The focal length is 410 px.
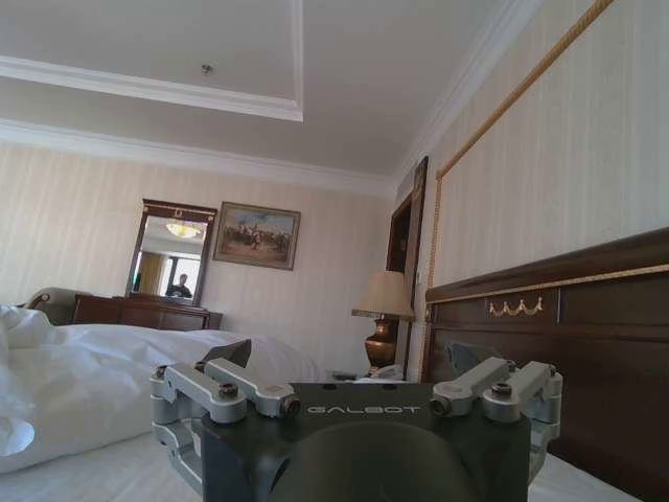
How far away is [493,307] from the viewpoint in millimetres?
1544

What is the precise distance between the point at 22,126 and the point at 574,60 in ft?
15.96

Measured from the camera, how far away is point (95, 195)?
4.11 meters

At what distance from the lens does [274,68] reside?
9.402 ft

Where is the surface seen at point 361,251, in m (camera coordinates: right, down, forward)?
(0.318, -0.020, 4.171)

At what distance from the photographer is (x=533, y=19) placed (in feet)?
5.44

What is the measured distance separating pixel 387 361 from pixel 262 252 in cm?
188.8

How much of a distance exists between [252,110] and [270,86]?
28.6 centimetres

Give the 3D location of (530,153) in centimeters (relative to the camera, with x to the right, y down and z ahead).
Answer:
(75.7, -37.8, 153.5)

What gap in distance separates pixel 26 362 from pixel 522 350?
138.5cm

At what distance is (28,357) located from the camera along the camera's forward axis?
972mm

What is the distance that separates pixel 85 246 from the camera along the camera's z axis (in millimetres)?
4021

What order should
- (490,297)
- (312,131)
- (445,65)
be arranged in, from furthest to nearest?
(312,131) > (445,65) > (490,297)

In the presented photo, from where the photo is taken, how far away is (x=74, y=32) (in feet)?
9.02

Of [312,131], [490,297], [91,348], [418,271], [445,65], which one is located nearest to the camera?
[91,348]

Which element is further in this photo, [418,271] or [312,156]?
[312,156]

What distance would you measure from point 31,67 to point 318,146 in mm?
2364

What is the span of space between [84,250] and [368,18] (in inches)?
135.86

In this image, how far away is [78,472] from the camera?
2.563 feet

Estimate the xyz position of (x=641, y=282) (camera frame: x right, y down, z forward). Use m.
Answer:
(0.682, 0.065, 0.888)

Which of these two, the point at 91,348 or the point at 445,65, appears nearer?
the point at 91,348

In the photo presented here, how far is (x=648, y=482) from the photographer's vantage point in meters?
0.80

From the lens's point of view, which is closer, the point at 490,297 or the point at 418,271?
the point at 490,297
